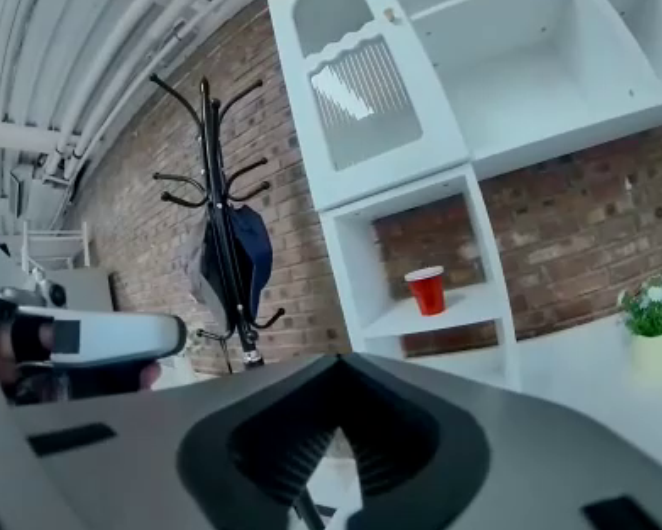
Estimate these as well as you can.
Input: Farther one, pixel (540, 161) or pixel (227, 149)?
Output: pixel (227, 149)
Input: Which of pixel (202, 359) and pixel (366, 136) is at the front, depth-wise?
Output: pixel (366, 136)
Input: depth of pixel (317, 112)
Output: 46.5 cm
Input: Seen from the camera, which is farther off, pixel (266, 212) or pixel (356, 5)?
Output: pixel (266, 212)
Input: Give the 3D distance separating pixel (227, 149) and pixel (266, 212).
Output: 37.6 cm
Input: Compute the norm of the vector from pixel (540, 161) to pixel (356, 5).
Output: 57.7 cm
